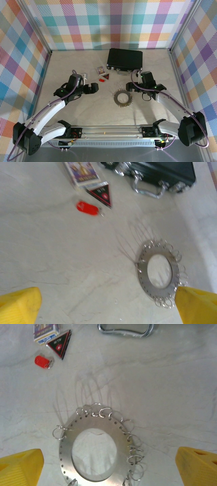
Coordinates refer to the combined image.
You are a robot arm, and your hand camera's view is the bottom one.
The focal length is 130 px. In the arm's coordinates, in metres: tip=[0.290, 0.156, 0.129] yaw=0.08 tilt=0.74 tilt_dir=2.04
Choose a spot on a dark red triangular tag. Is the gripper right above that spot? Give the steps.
Dark red triangular tag: at (59, 344)
Where the gripper would land: (134, 443)
Gap right in the image ~ -0.144 m
Gap up in the image ~ 0.204 m
Image right, in the arm's axes = (cos(yaw), sin(yaw)) = (cos(0.08), sin(0.08)) = (0.997, 0.080)
Image up, in the arm's axes = (-sin(yaw), cos(yaw)) = (-0.080, 0.997)
Move = gap right * image right + gap up * image up = -0.144 * (0.997, 0.080) + 0.204 * (-0.080, 0.997) = (-0.160, 0.192) m
New position = tip + move = (0.290, 0.156) + (-0.160, 0.192) = (0.130, 0.348) m
Distance to move = sqrt((-0.160)**2 + 0.192**2) = 0.250 m
Lined up (within 0.02 m)? 0.250 >= 0.02, so no
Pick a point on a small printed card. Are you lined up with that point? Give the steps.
Small printed card: at (45, 331)
Where the gripper would land: (134, 443)
Gap right in the image ~ -0.175 m
Gap up in the image ~ 0.237 m
Image right, in the arm's axes = (cos(yaw), sin(yaw)) = (cos(0.08), sin(0.08)) = (0.997, 0.080)
Image up, in the arm's axes = (-sin(yaw), cos(yaw)) = (-0.080, 0.997)
Move = gap right * image right + gap up * image up = -0.175 * (0.997, 0.080) + 0.237 * (-0.080, 0.997) = (-0.193, 0.222) m
New position = tip + move = (0.290, 0.156) + (-0.193, 0.222) = (0.097, 0.378) m
Distance to move = sqrt((-0.193)**2 + 0.222**2) = 0.294 m
Lined up (within 0.02 m)? 0.294 >= 0.02, so no
